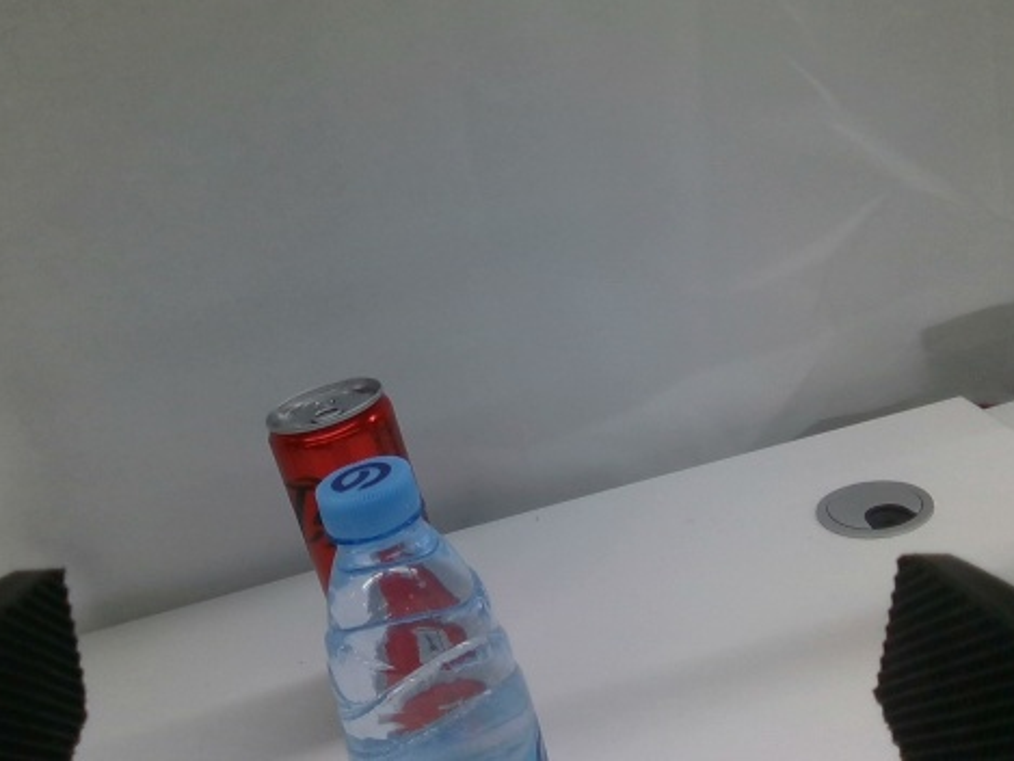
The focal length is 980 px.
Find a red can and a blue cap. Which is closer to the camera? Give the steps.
Red can: at (331, 426), depth ≈ 41.5 cm
Blue cap: at (366, 494), depth ≈ 29.4 cm
Compare the depths: 29.4 < 41.5
Closer to the camera: blue cap
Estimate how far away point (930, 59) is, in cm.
59.6
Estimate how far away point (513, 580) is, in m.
0.547
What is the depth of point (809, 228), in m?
0.616
